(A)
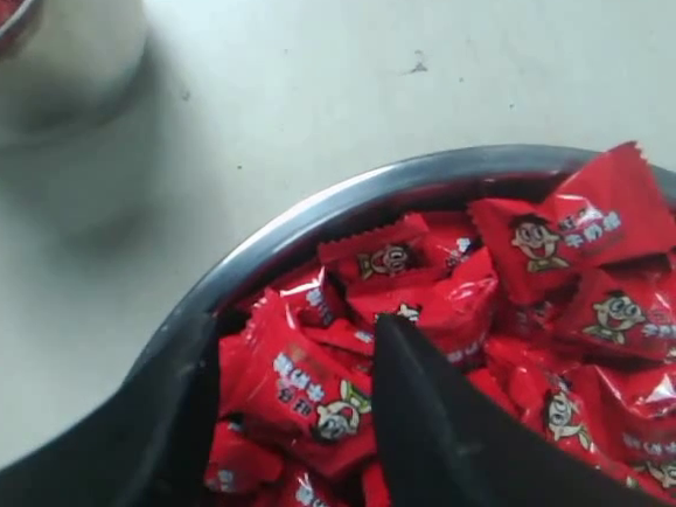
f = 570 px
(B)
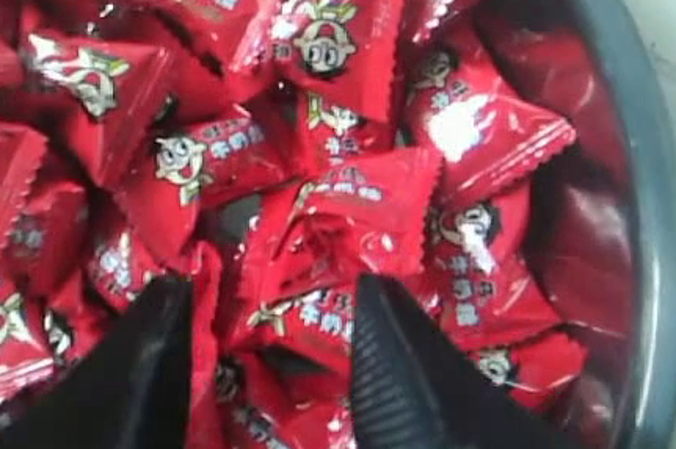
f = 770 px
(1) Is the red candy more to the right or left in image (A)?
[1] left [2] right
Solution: [2]
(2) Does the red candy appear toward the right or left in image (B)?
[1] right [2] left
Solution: [1]
